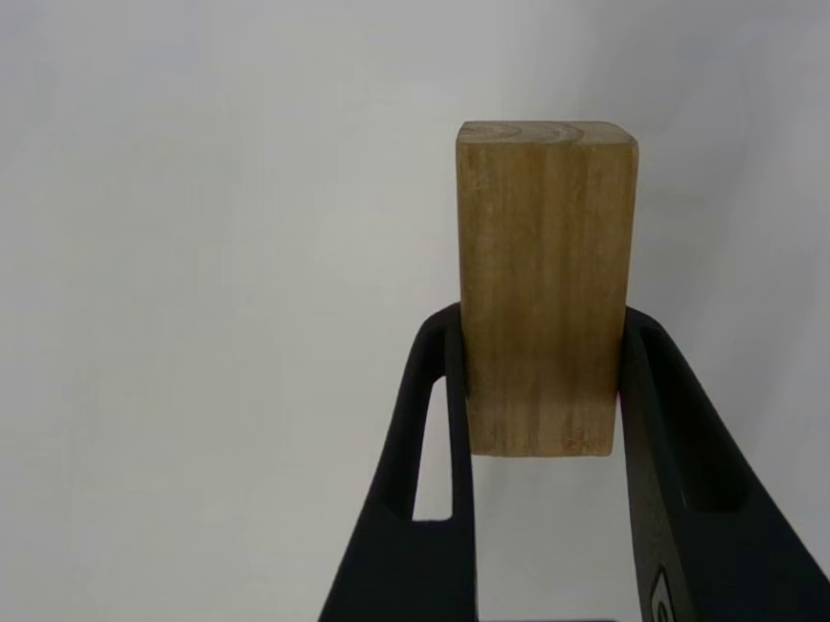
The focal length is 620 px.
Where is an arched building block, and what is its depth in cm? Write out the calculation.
Location: (545, 277)
Opposite edges: (460, 289), (626, 289)
Span in the image = 626 - 460 = 166 px
Physical span ≈ 2.8 cm
Distance from the camera = focal length × physical span / span in the image = 620 × 2.8 / 166 = 10.5 cm
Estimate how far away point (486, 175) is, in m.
0.097
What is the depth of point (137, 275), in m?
0.213
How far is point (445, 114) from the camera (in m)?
0.194
